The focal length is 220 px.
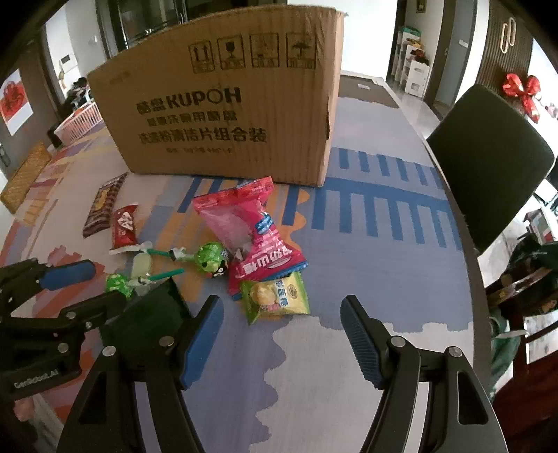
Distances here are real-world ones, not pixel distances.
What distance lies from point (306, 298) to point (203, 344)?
0.077 meters

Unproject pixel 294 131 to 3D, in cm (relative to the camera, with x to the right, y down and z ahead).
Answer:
(0.9, -7.7, 14.0)

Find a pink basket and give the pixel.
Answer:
[81,119]

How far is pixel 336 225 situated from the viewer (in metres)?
0.171

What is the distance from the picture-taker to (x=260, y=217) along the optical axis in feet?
0.442

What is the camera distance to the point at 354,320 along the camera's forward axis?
9.2 cm

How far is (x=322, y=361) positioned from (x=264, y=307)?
0.052m

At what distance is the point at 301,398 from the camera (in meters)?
0.106

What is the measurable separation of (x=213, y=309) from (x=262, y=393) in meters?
0.065

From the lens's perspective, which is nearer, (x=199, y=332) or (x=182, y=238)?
(x=199, y=332)

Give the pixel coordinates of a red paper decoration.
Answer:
[14,101]

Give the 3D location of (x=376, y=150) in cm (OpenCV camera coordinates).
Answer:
(11.5, -10.8, 22.7)

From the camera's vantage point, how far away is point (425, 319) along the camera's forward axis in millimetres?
126

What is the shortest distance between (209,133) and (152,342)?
16.3 centimetres

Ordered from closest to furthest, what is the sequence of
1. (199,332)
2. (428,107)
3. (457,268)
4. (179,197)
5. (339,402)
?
(199,332)
(339,402)
(457,268)
(179,197)
(428,107)

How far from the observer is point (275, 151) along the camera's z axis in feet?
0.524

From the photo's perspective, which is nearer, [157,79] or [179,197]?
[157,79]

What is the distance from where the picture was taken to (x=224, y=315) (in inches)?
5.35

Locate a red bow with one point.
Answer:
(523,92)

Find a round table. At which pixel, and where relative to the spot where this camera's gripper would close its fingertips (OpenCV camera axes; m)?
(401, 251), offset (0.096, -0.027, 0.027)

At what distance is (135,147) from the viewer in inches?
6.87
